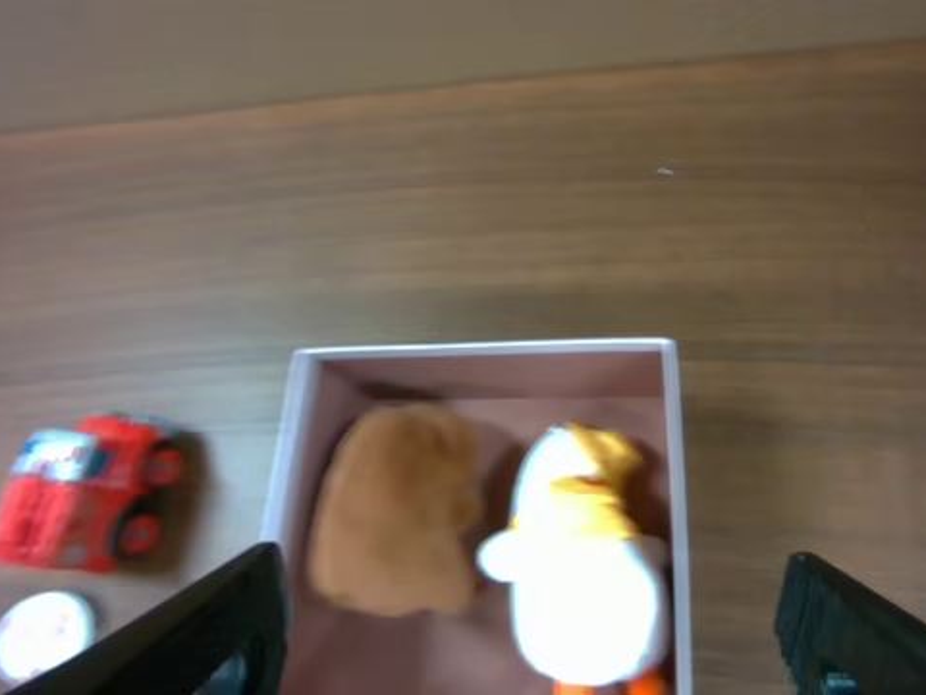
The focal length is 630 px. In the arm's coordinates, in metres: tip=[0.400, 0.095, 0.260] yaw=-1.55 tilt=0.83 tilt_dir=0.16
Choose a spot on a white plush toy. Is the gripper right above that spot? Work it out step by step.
White plush toy: at (573, 556)
Spot straight below the gripper: (614, 593)
Offset right in the image ≈ -0.019 m
Offset up in the image ≈ 0.016 m
Image right, in the arm's axes = (cos(yaw), sin(yaw)) = (cos(-1.55), sin(-1.55)) = (0.021, -1.000)
Image up, in the arm's axes = (-sin(yaw), cos(yaw)) = (1.000, 0.021)
Move = offset right × image right + offset up × image up = -0.019 × (0.021, -1.000) + 0.016 × (1.000, 0.021) = (0.016, 0.019) m
Goal = tip + move = (0.400, 0.095) + (0.016, 0.019) = (0.416, 0.114) m
Length of the move = √(0.016² + 0.019²) = 0.025 m
Lined up (within 0.02 m)? 0.025 ≥ 0.02, so no
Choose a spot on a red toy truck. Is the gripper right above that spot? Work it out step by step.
Red toy truck: at (76, 520)
Spot straight below the gripper: (614, 593)
Offset right in the image ≈ -0.301 m
Offset up in the image ≈ 0.036 m
Image right, in the arm's axes = (cos(yaw), sin(yaw)) = (cos(-1.55), sin(-1.55)) = (0.021, -1.000)
Image up, in the arm's axes = (-sin(yaw), cos(yaw)) = (1.000, 0.021)
Move = offset right × image right + offset up × image up = -0.301 × (0.021, -1.000) + 0.036 × (1.000, 0.021) = (0.030, 0.302) m
Goal = tip + move = (0.400, 0.095) + (0.030, 0.302) = (0.430, 0.397) m
Length of the move = √(0.030² + 0.302²) = 0.303 m
Lined up (within 0.02 m)? 0.303 ≥ 0.02, so no
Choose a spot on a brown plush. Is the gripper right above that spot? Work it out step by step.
Brown plush: at (398, 508)
Spot straight below the gripper: (614, 593)
Offset right in the image ≈ -0.101 m
Offset up in the image ≈ 0.037 m
Image right, in the arm's axes = (cos(yaw), sin(yaw)) = (cos(-1.55), sin(-1.55)) = (0.021, -1.000)
Image up, in the arm's axes = (-sin(yaw), cos(yaw)) = (1.000, 0.021)
Move = offset right × image right + offset up × image up = -0.101 × (0.021, -1.000) + 0.037 × (1.000, 0.021) = (0.035, 0.102) m
Goal = tip + move = (0.400, 0.095) + (0.035, 0.102) = (0.435, 0.197) m
Length of the move = √(0.035² + 0.102²) = 0.108 m
Lined up (within 0.02 m)? 0.108 ≥ 0.02, so no
